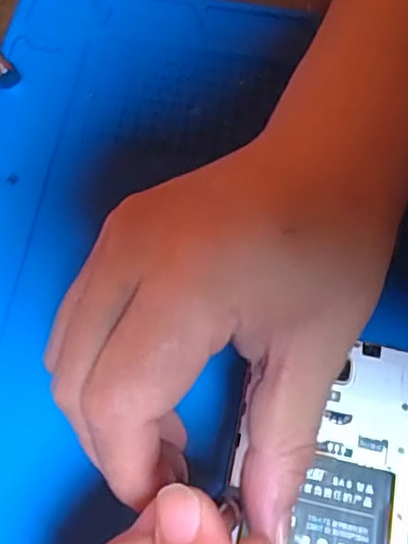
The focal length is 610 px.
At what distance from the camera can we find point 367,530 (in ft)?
0.781

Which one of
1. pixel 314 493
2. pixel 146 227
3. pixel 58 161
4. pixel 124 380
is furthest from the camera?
pixel 58 161

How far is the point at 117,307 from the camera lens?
0.164m

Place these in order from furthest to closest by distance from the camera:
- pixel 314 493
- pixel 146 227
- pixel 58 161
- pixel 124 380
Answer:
pixel 58 161
pixel 314 493
pixel 146 227
pixel 124 380

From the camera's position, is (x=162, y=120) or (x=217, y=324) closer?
(x=217, y=324)

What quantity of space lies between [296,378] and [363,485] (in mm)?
89

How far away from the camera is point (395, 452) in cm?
24.4

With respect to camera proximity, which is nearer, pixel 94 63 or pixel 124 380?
pixel 124 380

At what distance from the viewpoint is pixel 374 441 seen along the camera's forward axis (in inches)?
9.62

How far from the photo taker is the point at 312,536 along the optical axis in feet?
0.778

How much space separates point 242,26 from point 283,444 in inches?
8.95

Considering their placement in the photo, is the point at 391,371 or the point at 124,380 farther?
the point at 391,371

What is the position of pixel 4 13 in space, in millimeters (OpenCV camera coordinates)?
(-108, -139, 319)

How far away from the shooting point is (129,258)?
0.553ft

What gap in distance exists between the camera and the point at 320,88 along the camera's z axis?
232 mm

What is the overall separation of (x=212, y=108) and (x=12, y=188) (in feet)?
0.348

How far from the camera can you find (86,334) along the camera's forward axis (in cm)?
17.0

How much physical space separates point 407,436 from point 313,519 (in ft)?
0.160

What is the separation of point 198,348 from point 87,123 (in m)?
0.180

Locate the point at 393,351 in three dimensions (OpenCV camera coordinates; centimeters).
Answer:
(7.9, 3.3, 25.6)

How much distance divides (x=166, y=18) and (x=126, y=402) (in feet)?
0.771

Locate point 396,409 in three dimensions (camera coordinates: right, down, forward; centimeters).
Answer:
(7.8, 5.5, 24.9)

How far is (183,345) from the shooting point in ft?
0.497
